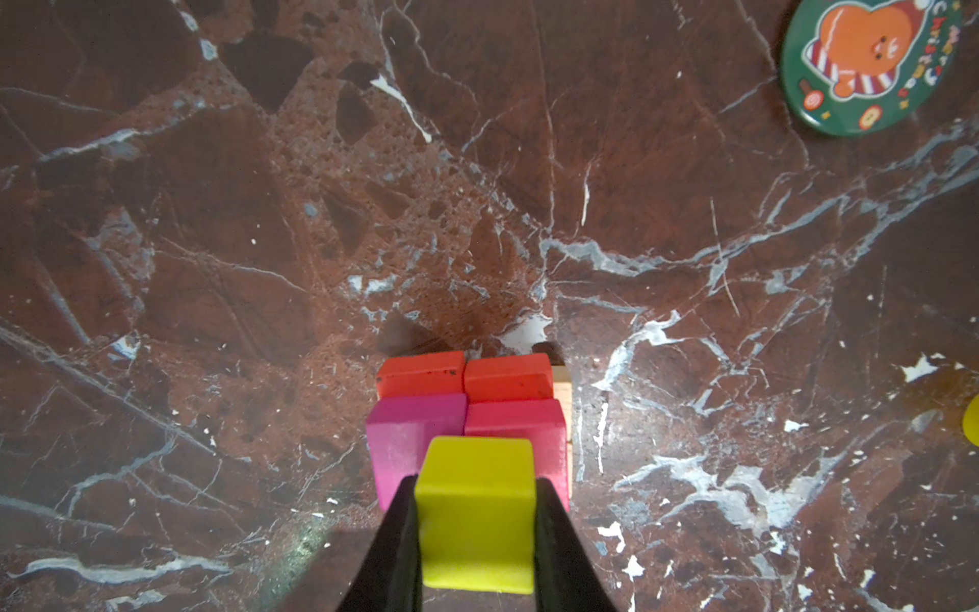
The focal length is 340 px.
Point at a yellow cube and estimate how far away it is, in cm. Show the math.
Position in the image: (477, 487)
Endpoints: (418, 513), (534, 516)
Size in pixels = √((534 - 418)² + (516 - 513)²) = 116 px
Actual size ≈ 2.8 cm
Distance from the camera = focal length · actual size / size in pixels = 340 · 2.8 / 116 = 8.2 cm
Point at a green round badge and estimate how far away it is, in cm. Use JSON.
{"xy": [865, 54], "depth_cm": 10.5}
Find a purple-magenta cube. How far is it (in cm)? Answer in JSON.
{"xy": [406, 422], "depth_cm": 10.3}
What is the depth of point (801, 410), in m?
0.143
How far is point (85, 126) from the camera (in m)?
0.128
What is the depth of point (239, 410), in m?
0.155
